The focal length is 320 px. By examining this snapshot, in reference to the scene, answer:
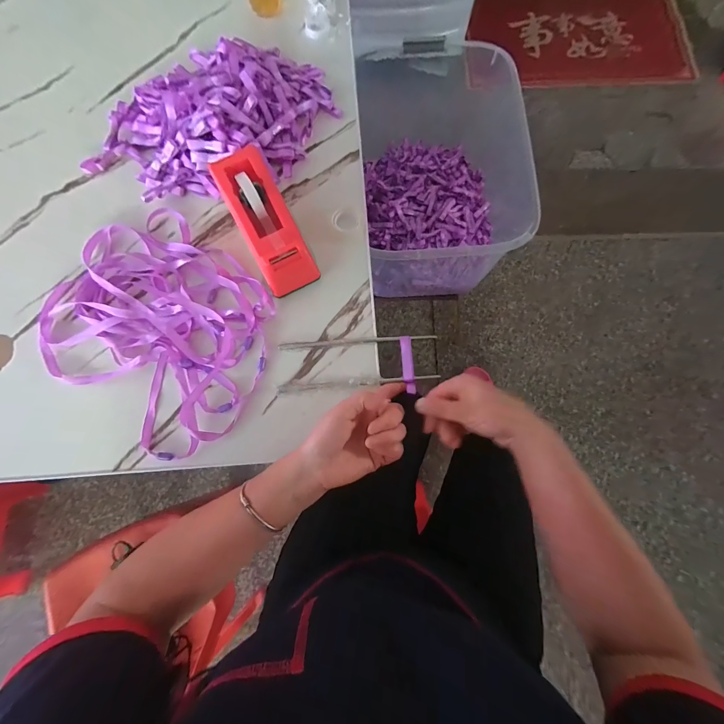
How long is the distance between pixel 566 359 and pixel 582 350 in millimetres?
75

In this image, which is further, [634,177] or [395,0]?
[634,177]

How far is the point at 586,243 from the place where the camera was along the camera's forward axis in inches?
49.18

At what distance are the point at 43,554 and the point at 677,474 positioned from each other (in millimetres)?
2046

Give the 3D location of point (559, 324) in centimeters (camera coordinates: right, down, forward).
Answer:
(71.5, -13.7, 116.5)

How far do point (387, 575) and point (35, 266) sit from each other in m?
0.62

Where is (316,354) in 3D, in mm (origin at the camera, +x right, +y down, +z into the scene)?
(-53, -8, 377)

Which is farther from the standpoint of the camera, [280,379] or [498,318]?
[498,318]

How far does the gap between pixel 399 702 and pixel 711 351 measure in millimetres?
1455

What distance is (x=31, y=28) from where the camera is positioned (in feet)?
1.75

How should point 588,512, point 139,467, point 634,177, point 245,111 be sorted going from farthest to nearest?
point 634,177 → point 245,111 → point 139,467 → point 588,512

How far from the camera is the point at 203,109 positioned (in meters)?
0.39

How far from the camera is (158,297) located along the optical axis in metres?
0.38

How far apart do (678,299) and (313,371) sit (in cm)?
152.7

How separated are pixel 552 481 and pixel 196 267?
452mm

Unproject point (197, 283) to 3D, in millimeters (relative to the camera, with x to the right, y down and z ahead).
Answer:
(-205, -97, 400)

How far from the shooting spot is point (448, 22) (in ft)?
3.88

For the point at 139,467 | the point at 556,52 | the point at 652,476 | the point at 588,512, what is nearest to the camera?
the point at 588,512

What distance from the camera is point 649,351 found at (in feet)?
3.73

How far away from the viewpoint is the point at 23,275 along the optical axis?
43.2 centimetres

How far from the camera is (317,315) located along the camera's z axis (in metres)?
0.39

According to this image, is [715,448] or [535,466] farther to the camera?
[715,448]

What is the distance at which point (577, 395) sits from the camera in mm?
1108
